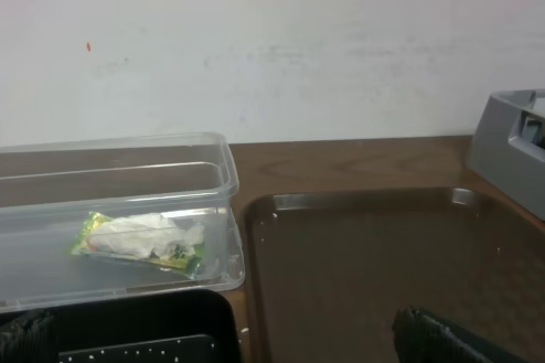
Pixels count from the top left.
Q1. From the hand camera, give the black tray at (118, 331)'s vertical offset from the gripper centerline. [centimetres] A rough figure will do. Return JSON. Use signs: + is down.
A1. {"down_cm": 14}

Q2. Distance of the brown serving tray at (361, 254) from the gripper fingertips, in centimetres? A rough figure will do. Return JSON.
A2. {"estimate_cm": 30}

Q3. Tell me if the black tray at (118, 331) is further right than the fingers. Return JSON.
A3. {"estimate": false}

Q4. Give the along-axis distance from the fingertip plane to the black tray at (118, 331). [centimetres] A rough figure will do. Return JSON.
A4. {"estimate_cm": 13}

